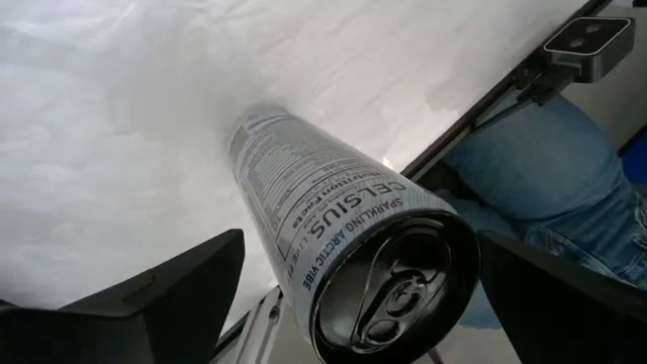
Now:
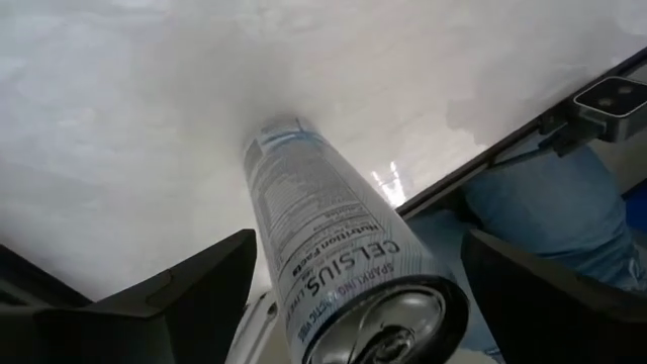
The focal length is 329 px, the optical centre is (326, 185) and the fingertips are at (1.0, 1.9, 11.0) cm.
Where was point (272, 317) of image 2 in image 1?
[275, 321]
